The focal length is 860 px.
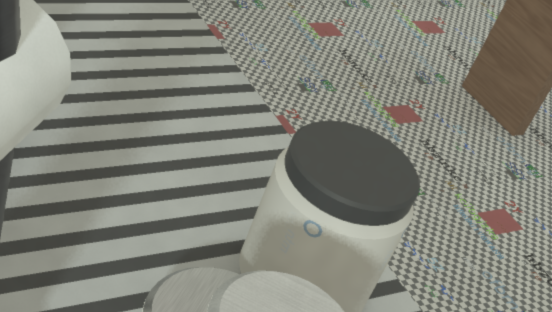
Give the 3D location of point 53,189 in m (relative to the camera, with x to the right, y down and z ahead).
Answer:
(-0.145, 0.022, 0.554)

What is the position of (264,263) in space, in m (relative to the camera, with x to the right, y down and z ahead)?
(-0.007, 0.064, 0.513)

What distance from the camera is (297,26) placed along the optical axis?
2.205 meters

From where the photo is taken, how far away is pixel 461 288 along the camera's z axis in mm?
1602

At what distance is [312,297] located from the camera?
371 mm

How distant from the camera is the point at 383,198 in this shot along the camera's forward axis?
0.479 meters

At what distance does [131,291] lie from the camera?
0.508 metres

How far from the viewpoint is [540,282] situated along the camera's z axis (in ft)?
5.538

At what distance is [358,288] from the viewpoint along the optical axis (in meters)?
0.510

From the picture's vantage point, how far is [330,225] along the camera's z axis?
47.6cm

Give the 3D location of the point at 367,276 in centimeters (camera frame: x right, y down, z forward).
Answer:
(5.3, 7.0, 50.6)

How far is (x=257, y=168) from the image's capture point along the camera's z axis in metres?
0.637
